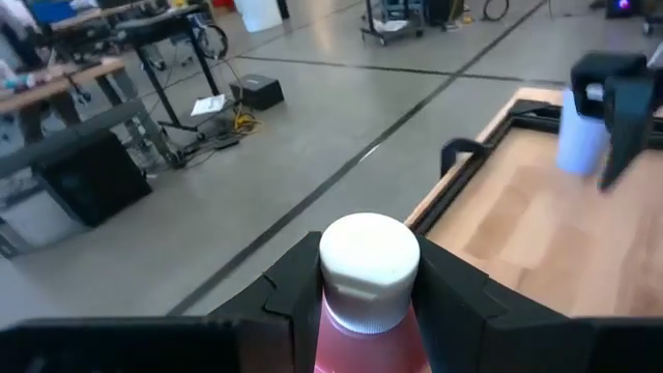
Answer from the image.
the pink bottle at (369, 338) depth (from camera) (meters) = 0.097
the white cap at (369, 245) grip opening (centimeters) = 2.4
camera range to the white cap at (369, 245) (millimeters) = 92
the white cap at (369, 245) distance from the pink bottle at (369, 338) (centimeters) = 2.8
